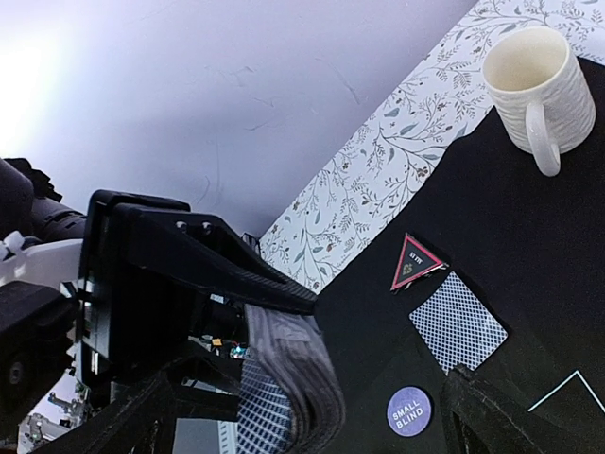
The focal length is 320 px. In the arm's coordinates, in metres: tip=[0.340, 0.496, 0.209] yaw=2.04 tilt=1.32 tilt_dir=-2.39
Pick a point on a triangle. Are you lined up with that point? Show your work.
Triangle: pixel (417, 260)
Going straight down, the gripper lands at: (308, 390)
Gap right in the image ≈ -0.034 m (measured in the arm's xy plane; from this camera angle, the point appears right of the landing spot)
Gap up in the image ≈ 0.161 m
Image right, in the arm's axes = (cos(yaw), sin(yaw)) = (cos(2.04), sin(2.04)) = (-0.452, 0.892)
Image up, in the arm's axes = (-sin(yaw), cos(yaw)) = (-0.892, -0.452)
Move = gap right * image right + gap up * image up = -0.034 * (-0.452, 0.892) + 0.161 * (-0.892, -0.452) = (-0.128, -0.103) m
Target = tip + move = (0.340, 0.496) + (-0.128, -0.103) = (0.212, 0.393) m
Length of the move = sqrt((-0.128)^2 + (-0.103)^2) = 0.164 m
Lined up (within 0.02 m)? 0.164 >= 0.02, so no
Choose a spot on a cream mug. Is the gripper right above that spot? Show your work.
Cream mug: pixel (539, 90)
Going straight down, the gripper lands at: (308, 390)
Gap right in the image ≈ 0.150 m
Gap up in the image ≈ 0.176 m
Image right, in the arm's axes = (cos(yaw), sin(yaw)) = (cos(2.04), sin(2.04)) = (-0.452, 0.892)
Image up, in the arm's axes = (-sin(yaw), cos(yaw)) = (-0.892, -0.452)
Move = gap right * image right + gap up * image up = 0.150 * (-0.452, 0.892) + 0.176 * (-0.892, -0.452) = (-0.225, 0.054) m
Target = tip + move = (0.340, 0.496) + (-0.225, 0.054) = (0.115, 0.550) m
Length of the move = sqrt((-0.225)^2 + 0.054^2) = 0.231 m
Lined up (within 0.02 m)? 0.231 >= 0.02, so no
